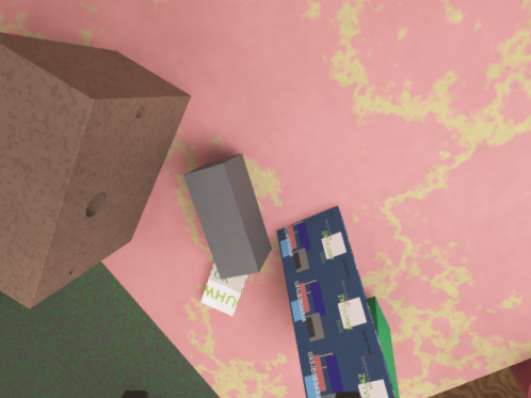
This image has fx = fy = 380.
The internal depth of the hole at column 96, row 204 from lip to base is 8 millimeters.
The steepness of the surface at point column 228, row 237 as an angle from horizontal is 0 deg.
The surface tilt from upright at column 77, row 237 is 0 deg.
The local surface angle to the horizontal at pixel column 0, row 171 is 0 deg.
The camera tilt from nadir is 20 deg.
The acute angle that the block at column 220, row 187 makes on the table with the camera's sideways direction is 73 deg.
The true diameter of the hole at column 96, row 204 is 22 millimeters.
